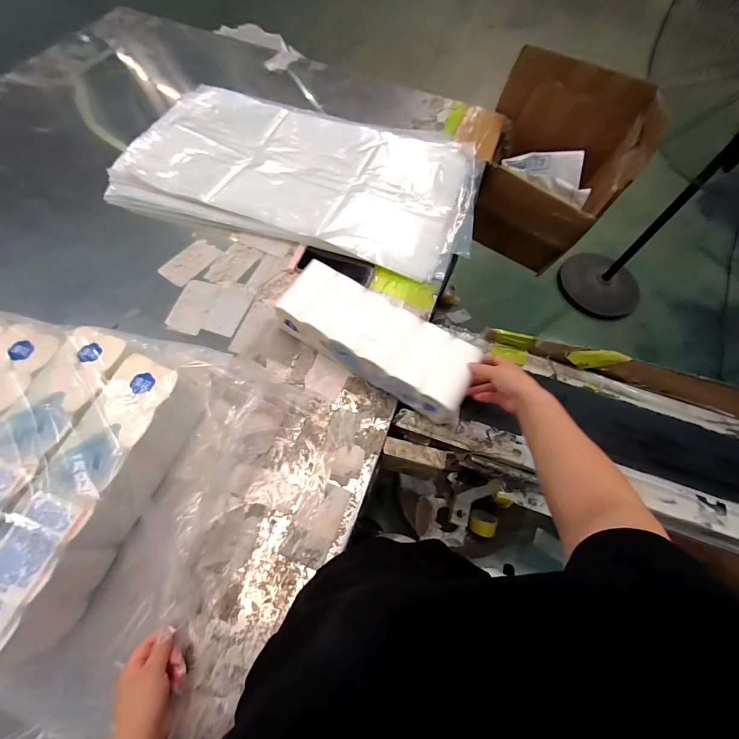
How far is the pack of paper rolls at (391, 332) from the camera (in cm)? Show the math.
Endpoints: (285, 291), (467, 390)
Physical size ~ 38.7 cm
Size in pixels = sqrt((467 - 285)**2 + (390 - 291)**2) = 207 px
Focal length ~ 360 px
Distance = focal length * physical size / size in pixels = 360 * 38.7 / 207 = 67.3 cm
